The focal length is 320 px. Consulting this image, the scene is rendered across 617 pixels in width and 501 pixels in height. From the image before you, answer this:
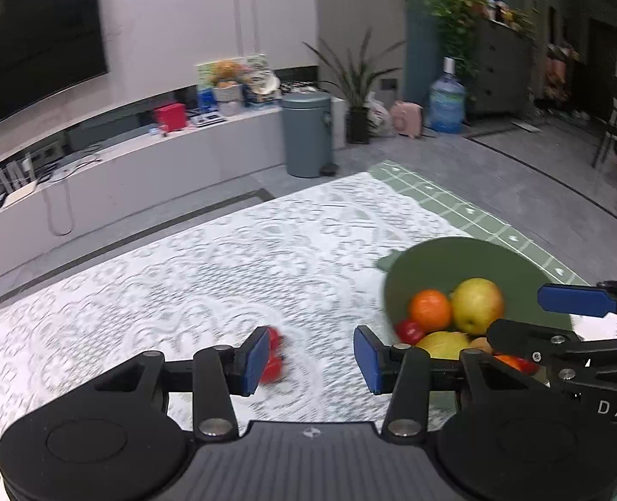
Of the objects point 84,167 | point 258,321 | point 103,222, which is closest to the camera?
point 258,321

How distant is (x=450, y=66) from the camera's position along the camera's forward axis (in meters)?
1.932

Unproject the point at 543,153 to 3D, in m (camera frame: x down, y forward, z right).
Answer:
(-0.785, 1.959, 1.857)

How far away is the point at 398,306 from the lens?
0.315 meters

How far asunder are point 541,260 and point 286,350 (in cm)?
41.4

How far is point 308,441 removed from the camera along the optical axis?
2.10 inches

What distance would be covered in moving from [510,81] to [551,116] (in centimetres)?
159.4

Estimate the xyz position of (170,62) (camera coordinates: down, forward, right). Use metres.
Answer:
(-0.975, 1.341, -0.713)

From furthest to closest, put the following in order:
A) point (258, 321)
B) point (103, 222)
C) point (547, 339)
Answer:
1. point (103, 222)
2. point (258, 321)
3. point (547, 339)

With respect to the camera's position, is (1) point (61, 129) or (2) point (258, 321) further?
(1) point (61, 129)

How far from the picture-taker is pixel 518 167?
1698 millimetres

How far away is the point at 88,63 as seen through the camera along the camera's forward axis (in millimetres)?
1043

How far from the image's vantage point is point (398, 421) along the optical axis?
0.062 metres

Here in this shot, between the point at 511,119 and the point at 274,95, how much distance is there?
2.558 metres

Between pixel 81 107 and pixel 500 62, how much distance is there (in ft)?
10.309

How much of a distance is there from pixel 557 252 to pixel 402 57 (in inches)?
69.53

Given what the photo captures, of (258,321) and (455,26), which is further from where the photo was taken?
(455,26)

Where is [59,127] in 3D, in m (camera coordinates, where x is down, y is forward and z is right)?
(-0.636, 1.182, -1.266)

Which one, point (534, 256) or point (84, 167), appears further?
point (84, 167)

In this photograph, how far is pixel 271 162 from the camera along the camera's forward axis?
1680 millimetres

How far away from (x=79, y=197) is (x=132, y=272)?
114.4 cm

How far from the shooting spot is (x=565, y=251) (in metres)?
1.042

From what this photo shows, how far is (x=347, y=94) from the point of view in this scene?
1.828m
